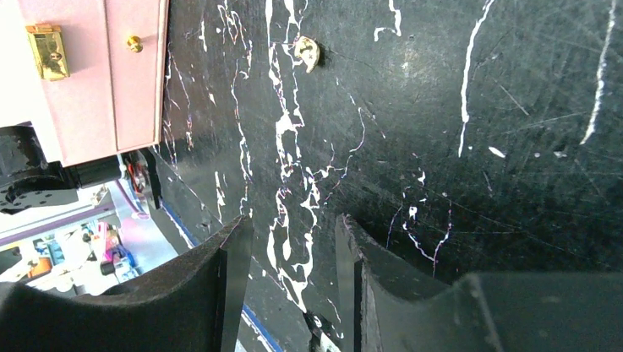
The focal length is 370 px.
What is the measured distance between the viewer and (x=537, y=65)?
0.266 ft

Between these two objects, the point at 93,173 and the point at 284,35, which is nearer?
the point at 284,35

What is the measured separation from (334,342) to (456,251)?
0.106 m

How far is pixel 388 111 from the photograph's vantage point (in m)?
0.118

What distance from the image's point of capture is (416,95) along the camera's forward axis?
0.108 meters

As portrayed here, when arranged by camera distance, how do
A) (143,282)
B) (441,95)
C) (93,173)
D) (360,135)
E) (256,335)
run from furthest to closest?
(93,173) > (256,335) > (360,135) > (441,95) > (143,282)

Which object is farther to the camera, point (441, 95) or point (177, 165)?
point (177, 165)

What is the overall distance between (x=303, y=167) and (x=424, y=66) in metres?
0.077

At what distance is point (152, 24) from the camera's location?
229 mm

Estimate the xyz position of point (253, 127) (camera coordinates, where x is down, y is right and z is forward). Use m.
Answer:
(-0.025, -0.030, 0.190)

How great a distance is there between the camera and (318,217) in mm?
168

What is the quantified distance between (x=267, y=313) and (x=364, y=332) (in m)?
0.190

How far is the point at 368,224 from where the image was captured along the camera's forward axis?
5.59 inches

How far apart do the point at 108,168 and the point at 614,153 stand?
463 mm

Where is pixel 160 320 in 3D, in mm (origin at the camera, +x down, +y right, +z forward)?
(23, -24, 58)

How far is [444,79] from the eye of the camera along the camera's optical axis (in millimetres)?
100

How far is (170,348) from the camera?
63 mm

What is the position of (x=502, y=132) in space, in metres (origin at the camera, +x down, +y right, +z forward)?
(-0.011, 0.048, 0.091)

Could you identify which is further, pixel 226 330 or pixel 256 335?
pixel 256 335

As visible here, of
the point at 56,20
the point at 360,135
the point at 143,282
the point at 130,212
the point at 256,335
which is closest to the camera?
the point at 143,282

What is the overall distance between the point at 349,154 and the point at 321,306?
93 millimetres

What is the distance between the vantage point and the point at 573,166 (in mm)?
81

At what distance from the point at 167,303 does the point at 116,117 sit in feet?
0.827
